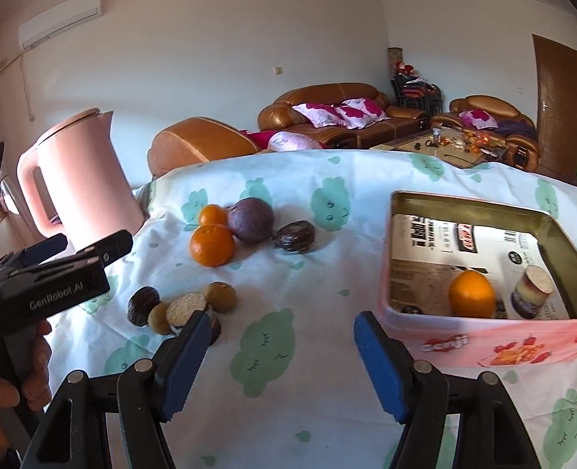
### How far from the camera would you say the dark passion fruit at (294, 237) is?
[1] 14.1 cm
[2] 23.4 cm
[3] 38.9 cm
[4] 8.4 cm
[2]

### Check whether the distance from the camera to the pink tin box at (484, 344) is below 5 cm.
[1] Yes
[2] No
[2]

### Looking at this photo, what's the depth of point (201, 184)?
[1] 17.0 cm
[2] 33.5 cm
[2]

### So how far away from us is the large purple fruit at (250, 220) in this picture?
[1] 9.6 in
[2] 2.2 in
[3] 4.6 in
[1]

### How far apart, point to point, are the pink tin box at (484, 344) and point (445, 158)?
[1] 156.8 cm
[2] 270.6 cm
[1]

